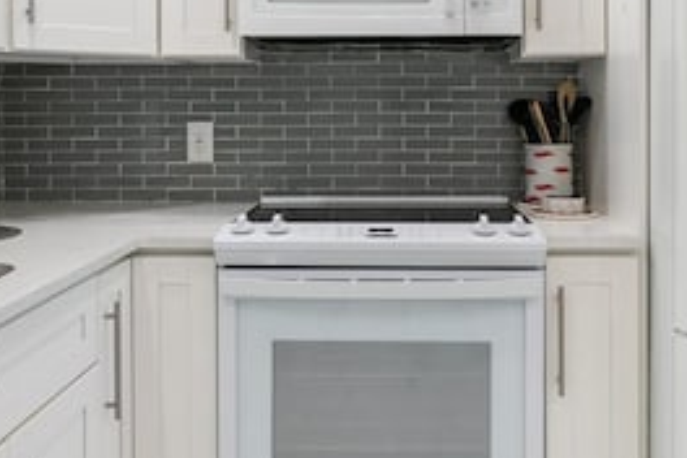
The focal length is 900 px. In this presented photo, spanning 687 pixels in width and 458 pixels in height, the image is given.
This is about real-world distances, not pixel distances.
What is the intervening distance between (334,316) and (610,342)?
64cm

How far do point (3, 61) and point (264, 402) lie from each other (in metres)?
1.37

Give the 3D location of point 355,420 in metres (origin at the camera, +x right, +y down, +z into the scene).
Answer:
(0.03, 0.43, 2.13)

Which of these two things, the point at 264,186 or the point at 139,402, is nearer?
the point at 139,402

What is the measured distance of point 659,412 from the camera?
2029 millimetres

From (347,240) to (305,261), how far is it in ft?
0.34

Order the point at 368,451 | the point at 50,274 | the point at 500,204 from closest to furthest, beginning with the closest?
the point at 50,274 → the point at 368,451 → the point at 500,204

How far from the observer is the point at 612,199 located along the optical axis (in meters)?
2.31

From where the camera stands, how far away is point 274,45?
261 cm

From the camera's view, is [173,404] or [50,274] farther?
[173,404]

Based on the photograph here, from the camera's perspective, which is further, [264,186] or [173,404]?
[264,186]

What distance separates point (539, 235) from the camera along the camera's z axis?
6.80 feet

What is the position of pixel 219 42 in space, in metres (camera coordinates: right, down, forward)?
(-0.33, -0.50, 2.42)

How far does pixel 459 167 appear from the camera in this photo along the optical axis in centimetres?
268

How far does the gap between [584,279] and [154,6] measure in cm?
132

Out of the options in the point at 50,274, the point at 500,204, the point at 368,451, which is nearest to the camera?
the point at 50,274

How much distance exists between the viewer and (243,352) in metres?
2.14

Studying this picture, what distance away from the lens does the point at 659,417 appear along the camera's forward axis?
6.66 feet

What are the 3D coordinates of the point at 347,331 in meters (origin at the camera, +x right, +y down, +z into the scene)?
(0.01, 0.23, 2.10)

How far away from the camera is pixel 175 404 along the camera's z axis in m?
2.20

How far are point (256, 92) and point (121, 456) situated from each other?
3.62ft

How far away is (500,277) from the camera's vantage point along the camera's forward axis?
2.04 metres

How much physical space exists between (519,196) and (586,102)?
0.35 metres
